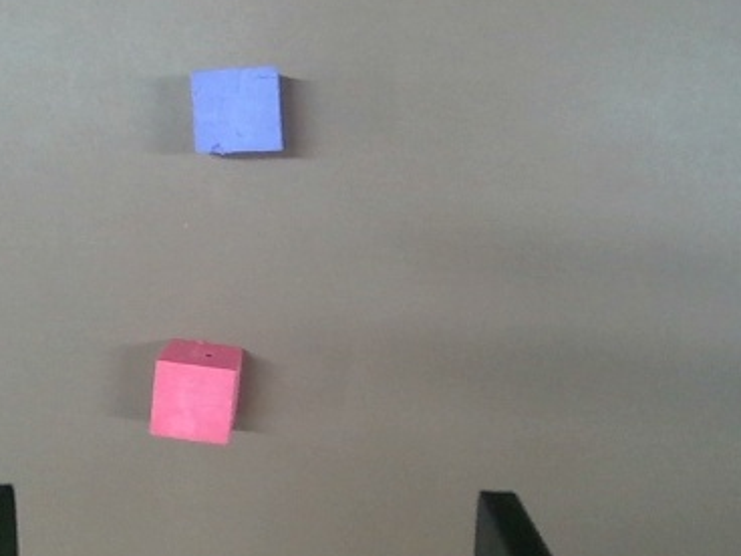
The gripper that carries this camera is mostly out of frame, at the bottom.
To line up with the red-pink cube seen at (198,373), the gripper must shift left.
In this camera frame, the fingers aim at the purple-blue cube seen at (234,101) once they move up.
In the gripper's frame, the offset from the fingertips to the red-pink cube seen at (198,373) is 0.063 m to the left, 0.073 m down and 0.411 m forward.
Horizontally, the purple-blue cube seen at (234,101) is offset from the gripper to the left.
